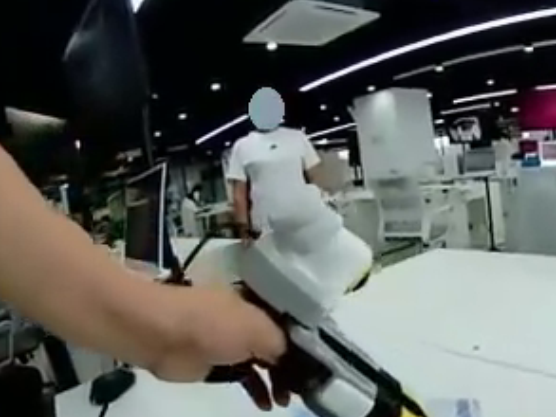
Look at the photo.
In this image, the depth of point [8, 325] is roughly 2.120 meters.
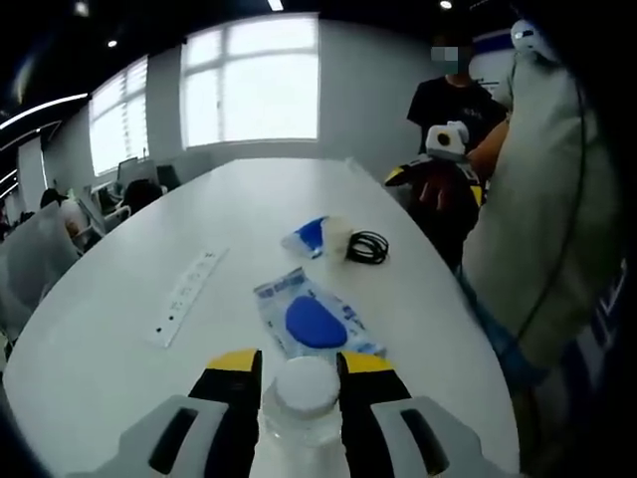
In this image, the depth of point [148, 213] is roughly 0.759 meters.
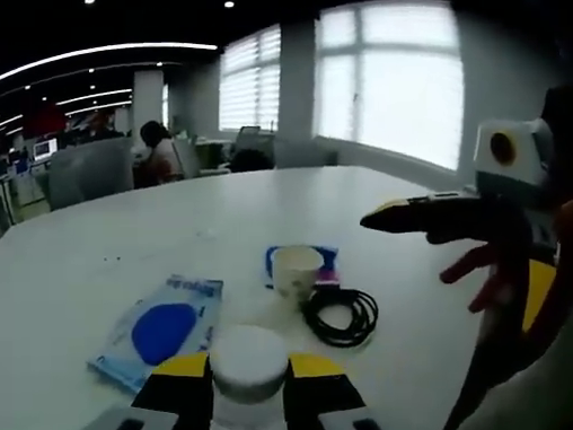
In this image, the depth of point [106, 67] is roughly 2.960 meters.
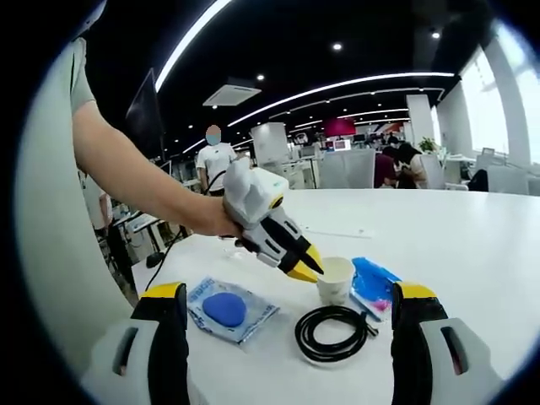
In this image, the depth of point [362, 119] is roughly 5.186 meters.
